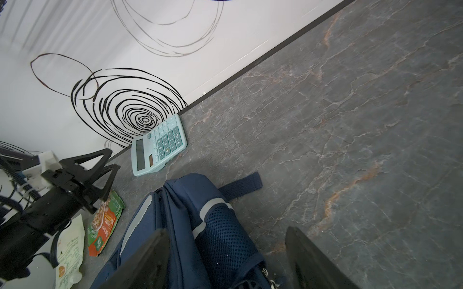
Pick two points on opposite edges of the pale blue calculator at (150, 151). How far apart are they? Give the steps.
Actual size ≈ 15.1 cm
Edges: (131, 163), (183, 131)
Apparent size = √((183 - 131)² + (163 - 131)²) = 61 px
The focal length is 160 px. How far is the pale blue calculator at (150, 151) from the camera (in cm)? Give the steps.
Distance = focal length · actual size / apparent size = 160 · 15.1 / 61 = 39.6 cm
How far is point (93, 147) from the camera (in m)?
0.581
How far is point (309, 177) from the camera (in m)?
0.226
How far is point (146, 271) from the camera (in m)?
0.068
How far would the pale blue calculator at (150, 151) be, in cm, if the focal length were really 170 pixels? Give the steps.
Distance = focal length · actual size / apparent size = 170 · 15.1 / 61 = 42.1 cm
